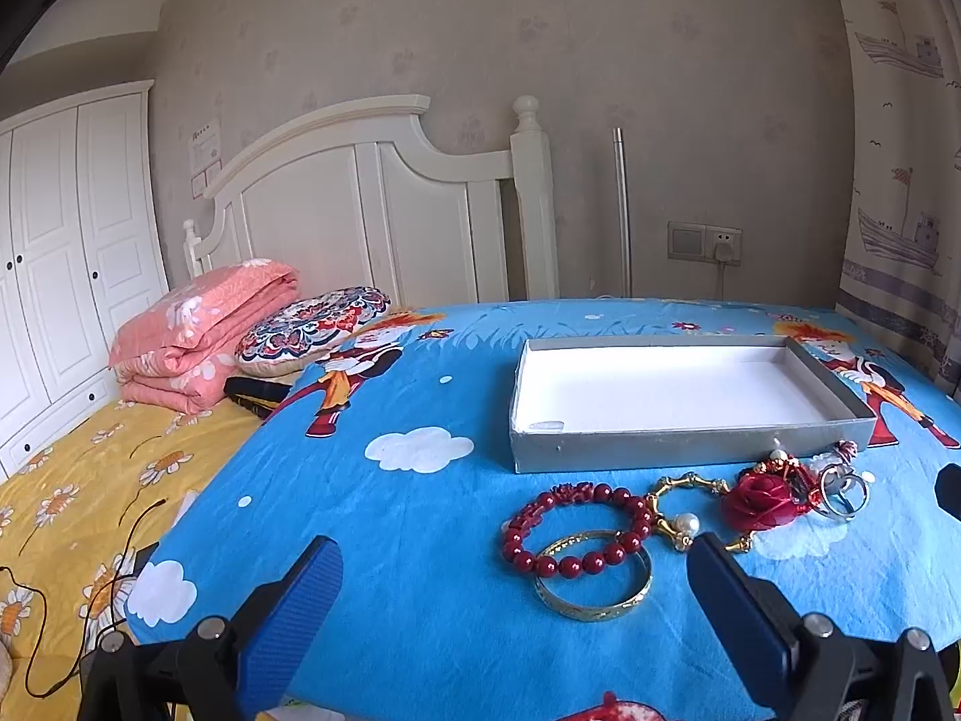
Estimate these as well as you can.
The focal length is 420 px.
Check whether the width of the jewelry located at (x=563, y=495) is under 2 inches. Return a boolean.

False

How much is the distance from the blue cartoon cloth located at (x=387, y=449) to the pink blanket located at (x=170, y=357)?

Approximately 36.4 inches.

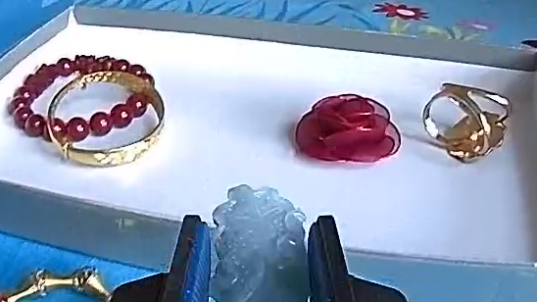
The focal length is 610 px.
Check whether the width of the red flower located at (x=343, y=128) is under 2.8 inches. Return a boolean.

True

